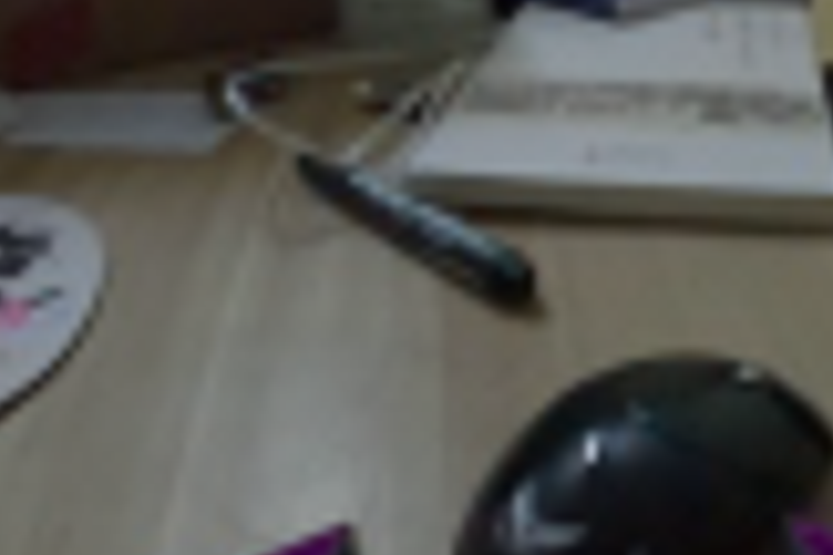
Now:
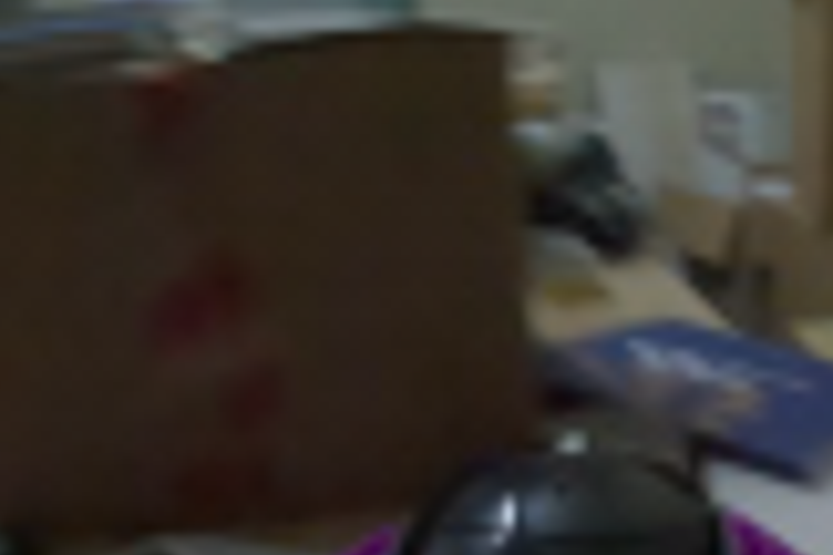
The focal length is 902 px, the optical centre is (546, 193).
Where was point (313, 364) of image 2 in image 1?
out of view
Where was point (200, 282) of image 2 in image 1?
out of view
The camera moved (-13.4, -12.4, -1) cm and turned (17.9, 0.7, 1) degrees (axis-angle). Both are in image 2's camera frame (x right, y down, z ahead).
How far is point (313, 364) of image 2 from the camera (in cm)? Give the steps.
Same point in image 1: out of view, so can't triangulate
Depth by eye ~ 56.8 cm
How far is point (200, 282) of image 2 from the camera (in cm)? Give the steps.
Same point in image 1: out of view, so can't triangulate
Depth by eye ~ 54.0 cm
